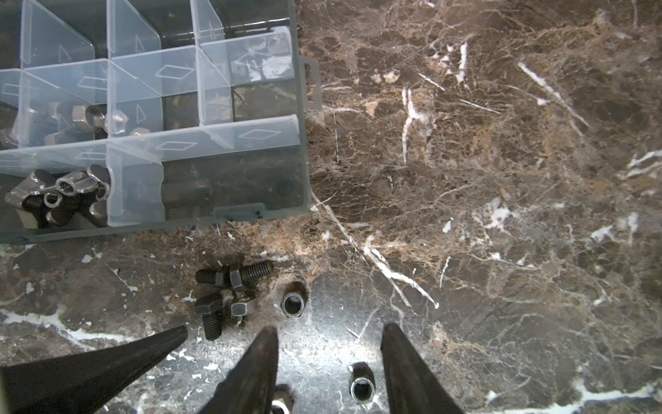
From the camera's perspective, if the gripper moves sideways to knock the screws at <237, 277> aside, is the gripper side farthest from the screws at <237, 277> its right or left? Right
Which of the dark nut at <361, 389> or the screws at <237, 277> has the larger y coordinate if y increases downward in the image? The dark nut
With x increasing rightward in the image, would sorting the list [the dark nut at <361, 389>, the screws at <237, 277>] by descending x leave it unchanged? Yes
